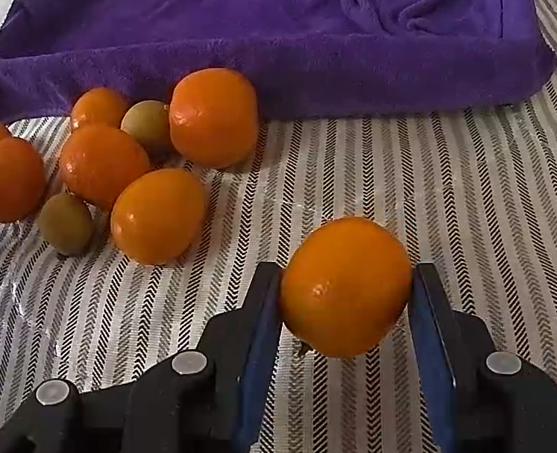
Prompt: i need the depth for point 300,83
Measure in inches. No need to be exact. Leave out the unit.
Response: 8

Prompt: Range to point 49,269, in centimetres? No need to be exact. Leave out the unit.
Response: 18

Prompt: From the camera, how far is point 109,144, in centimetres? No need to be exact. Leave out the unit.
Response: 17

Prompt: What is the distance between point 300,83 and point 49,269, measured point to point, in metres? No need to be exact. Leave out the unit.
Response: 0.14

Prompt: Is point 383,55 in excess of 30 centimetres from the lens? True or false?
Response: false

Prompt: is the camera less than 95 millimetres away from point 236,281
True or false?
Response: false

